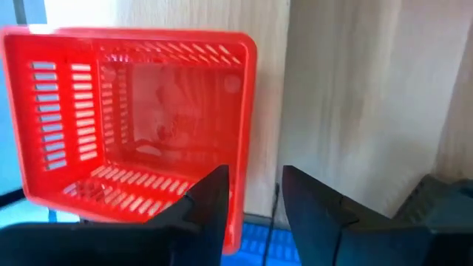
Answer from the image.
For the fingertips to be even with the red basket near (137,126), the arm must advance 97 millimeters.
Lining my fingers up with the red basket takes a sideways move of 97 millimeters left.
